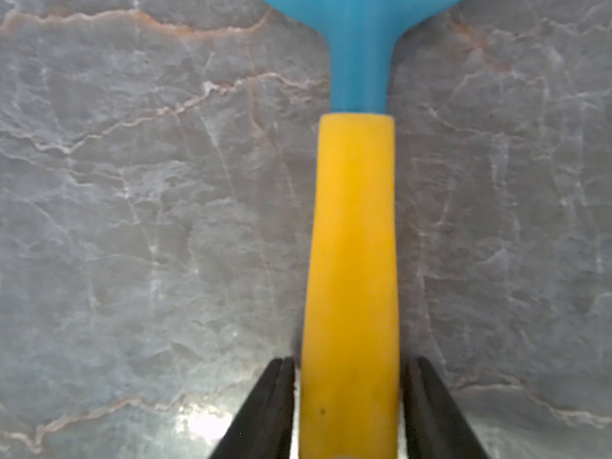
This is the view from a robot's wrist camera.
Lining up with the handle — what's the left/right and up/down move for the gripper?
right: 0.1 cm, up: 3.1 cm

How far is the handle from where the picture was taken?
about 7.4 cm

